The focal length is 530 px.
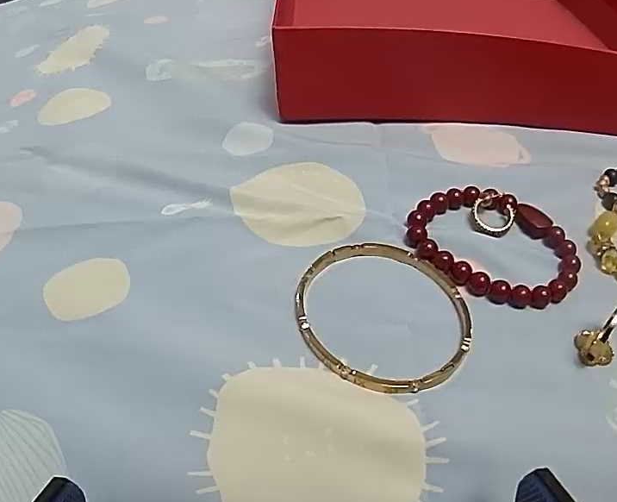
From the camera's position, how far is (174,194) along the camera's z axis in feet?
0.727

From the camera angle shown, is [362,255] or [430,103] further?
[430,103]

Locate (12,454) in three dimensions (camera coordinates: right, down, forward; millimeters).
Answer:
(-93, 61, 138)

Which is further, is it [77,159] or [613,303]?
[77,159]

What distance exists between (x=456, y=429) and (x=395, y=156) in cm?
13.1

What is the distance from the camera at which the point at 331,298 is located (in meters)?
0.179

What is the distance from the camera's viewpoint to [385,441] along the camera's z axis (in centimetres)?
14.1

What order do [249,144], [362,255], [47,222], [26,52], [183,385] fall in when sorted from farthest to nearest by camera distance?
[26,52], [249,144], [47,222], [362,255], [183,385]

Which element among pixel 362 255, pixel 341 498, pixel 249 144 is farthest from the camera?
pixel 249 144

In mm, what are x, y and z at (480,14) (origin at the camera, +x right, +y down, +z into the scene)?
(133, -188, 370)

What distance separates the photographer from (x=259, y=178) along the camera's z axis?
0.226m

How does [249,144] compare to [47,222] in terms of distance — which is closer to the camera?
[47,222]

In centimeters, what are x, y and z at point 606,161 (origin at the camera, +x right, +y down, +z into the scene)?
(14.8, -4.9, 23.4)

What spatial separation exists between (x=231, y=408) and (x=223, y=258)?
0.062m

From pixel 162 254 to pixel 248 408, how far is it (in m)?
0.075

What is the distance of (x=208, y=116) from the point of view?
0.265 m

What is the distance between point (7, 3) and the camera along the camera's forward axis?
0.519 m

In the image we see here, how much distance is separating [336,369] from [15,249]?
147mm

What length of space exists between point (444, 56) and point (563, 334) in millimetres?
137

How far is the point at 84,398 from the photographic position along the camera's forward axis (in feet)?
0.499

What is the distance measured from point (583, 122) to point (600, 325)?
13.0cm

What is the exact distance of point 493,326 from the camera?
0.553 ft

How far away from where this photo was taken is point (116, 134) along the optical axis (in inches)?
10.26
